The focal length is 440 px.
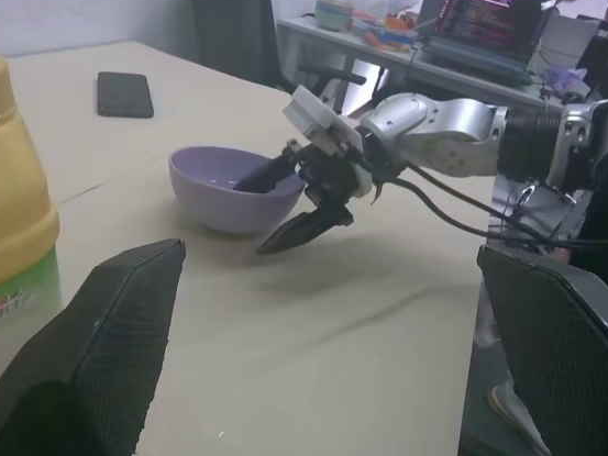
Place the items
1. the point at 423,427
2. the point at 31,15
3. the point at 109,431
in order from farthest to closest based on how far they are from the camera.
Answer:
the point at 31,15 > the point at 423,427 > the point at 109,431

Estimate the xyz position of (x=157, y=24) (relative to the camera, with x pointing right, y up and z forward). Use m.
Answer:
(-0.310, 0.432, 0.919)

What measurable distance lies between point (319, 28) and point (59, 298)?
1.32m

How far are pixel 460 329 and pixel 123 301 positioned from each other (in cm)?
35.6

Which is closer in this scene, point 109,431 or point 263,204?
point 109,431

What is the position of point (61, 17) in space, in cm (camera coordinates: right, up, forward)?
(-42.1, 36.7, 74.9)

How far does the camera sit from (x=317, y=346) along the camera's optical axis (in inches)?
12.89

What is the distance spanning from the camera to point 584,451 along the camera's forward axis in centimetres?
6.4

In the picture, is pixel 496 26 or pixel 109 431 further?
pixel 496 26

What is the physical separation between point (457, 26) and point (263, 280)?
1299 mm

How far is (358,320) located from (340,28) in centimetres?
119.8

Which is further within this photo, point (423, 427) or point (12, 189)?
point (423, 427)

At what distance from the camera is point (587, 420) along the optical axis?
0.06 meters

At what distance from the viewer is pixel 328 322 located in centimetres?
35.1

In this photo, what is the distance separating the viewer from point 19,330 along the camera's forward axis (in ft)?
0.58

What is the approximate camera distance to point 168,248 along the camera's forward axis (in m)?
0.09

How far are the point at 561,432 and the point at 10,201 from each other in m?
0.17

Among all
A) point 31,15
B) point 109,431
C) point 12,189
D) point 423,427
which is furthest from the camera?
point 31,15

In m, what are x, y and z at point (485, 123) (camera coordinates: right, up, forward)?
(0.148, 0.085, 0.354)

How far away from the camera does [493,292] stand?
0.10 metres

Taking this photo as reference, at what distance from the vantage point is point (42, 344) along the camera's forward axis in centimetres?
6.0

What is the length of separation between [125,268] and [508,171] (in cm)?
35.6

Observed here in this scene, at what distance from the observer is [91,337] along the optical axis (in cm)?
6.0
